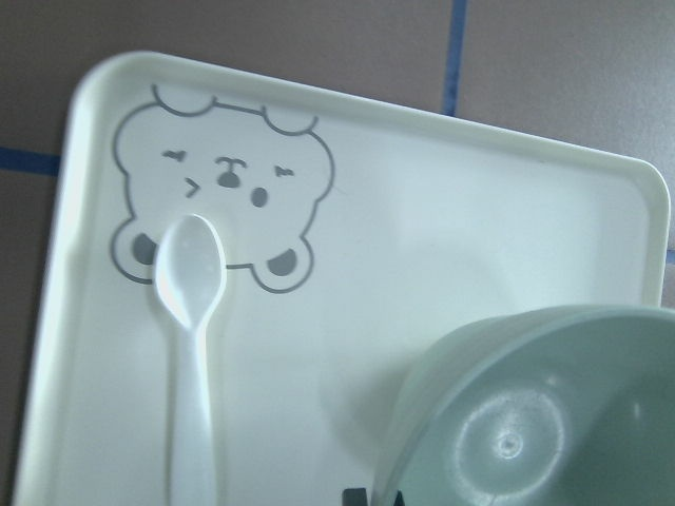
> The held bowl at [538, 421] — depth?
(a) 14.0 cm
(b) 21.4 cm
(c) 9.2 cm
b
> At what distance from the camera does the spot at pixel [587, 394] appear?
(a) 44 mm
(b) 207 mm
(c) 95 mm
b
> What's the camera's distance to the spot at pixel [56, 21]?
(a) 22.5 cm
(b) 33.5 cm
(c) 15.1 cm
a
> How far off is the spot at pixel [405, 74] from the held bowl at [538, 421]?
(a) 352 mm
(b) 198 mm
b
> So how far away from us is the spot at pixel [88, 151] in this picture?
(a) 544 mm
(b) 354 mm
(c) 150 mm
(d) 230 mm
d
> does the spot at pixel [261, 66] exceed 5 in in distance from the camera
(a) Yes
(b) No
a
